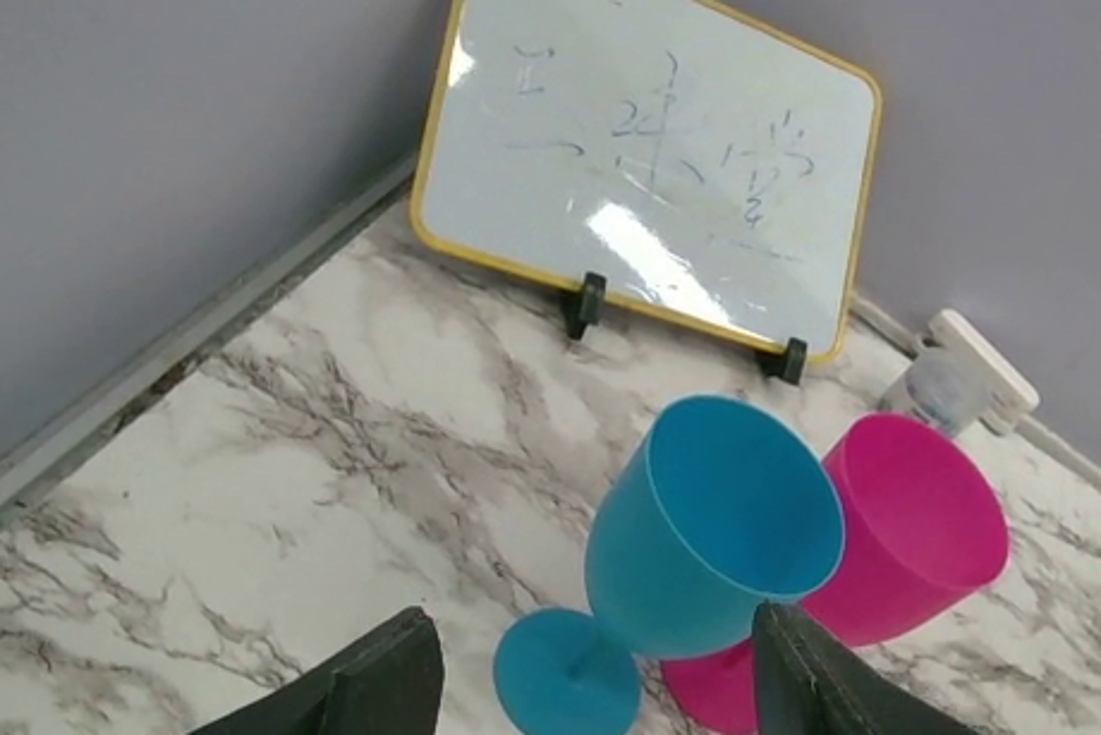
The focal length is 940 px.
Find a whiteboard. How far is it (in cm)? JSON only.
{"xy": [623, 130], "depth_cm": 57.7}
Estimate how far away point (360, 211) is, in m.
0.586
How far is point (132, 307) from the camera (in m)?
0.453
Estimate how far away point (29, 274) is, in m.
0.369
